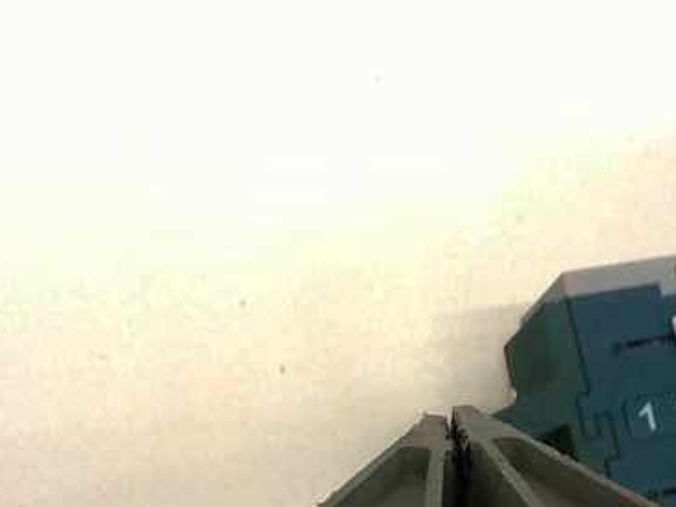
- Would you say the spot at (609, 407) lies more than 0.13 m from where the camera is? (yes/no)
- Yes.
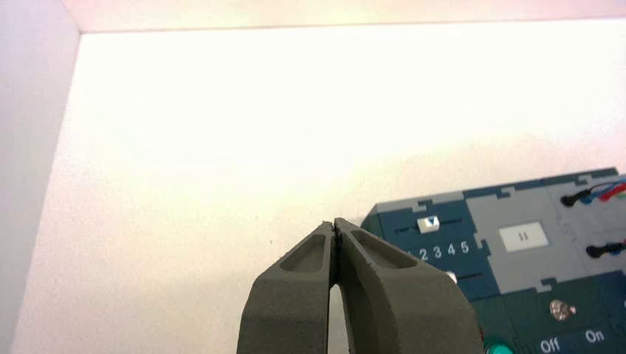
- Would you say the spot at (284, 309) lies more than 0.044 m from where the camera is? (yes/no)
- Yes.
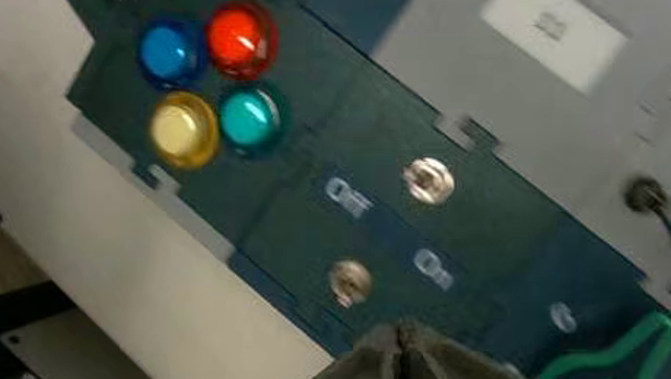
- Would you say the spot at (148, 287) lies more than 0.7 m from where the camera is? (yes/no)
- No.
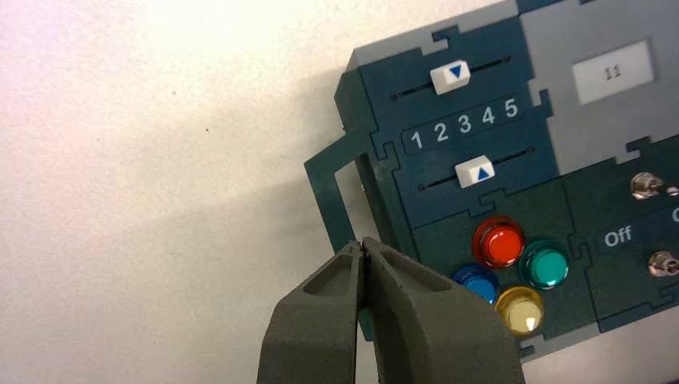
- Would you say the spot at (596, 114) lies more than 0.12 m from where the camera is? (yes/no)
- Yes.
